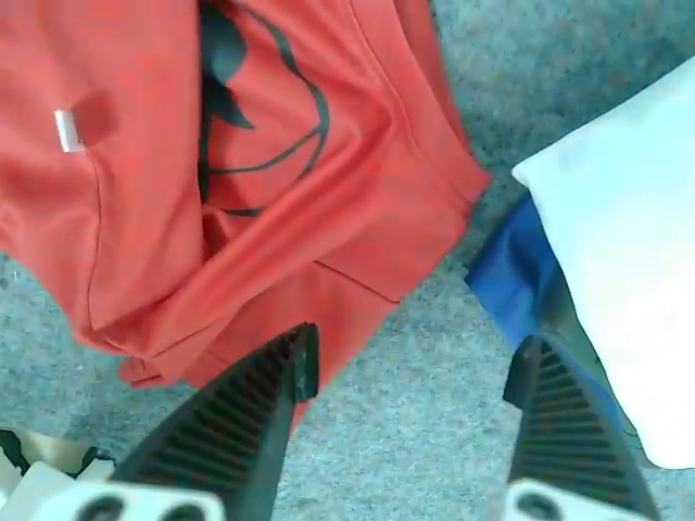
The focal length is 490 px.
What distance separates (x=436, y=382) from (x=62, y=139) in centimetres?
20.3

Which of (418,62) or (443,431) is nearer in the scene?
(418,62)

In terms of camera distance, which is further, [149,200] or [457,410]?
[457,410]

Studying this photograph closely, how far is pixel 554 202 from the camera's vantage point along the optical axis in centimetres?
16.6

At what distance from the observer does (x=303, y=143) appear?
20.6cm

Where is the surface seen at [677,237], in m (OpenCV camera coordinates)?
(0.106, -0.006, 0.157)

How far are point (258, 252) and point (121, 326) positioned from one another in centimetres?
7.3

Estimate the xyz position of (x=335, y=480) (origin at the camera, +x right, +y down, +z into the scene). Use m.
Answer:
(-0.004, 0.124, 0.273)

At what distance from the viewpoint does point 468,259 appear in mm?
230

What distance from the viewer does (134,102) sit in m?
0.196

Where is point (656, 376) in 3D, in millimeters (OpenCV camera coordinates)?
(115, 44, 181)

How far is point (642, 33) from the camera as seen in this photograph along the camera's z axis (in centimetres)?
19.7

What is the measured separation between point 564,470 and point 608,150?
0.114 m

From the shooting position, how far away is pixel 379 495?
27.9cm

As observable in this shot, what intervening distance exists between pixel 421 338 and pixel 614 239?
0.106 metres

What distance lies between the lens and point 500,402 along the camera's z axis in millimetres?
259

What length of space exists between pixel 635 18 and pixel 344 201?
136mm

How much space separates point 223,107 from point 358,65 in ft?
0.188

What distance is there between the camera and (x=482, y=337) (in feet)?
0.804

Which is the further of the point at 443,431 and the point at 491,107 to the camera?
the point at 443,431

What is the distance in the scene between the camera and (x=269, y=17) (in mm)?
189
